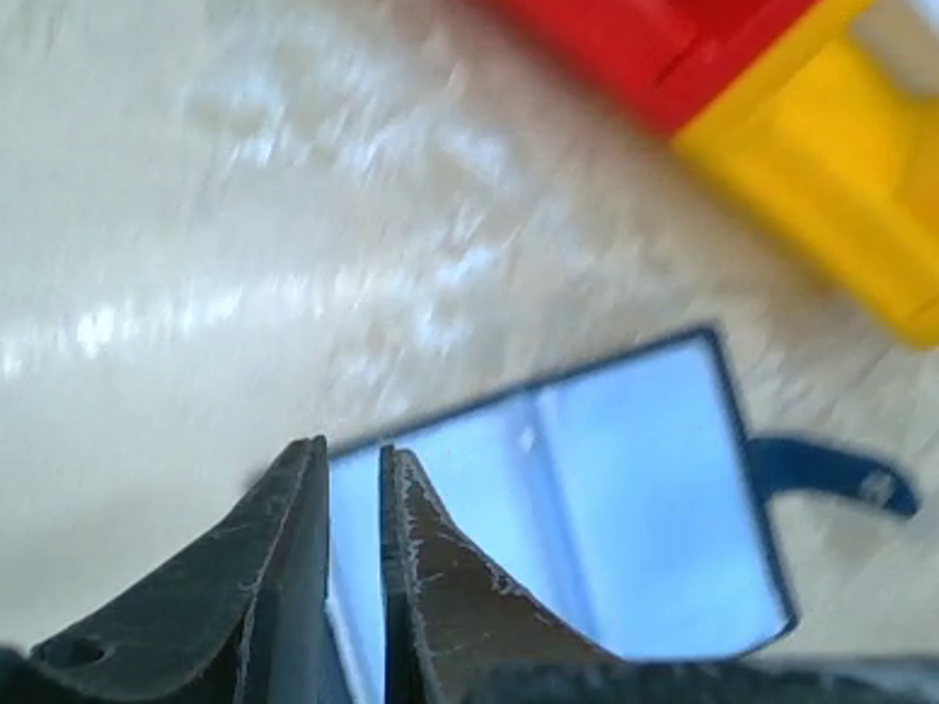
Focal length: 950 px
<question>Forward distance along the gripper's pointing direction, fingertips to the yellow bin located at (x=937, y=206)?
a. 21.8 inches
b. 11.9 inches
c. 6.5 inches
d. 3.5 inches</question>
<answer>c. 6.5 inches</answer>
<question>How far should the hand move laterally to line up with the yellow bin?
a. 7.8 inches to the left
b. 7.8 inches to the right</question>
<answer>b. 7.8 inches to the right</answer>
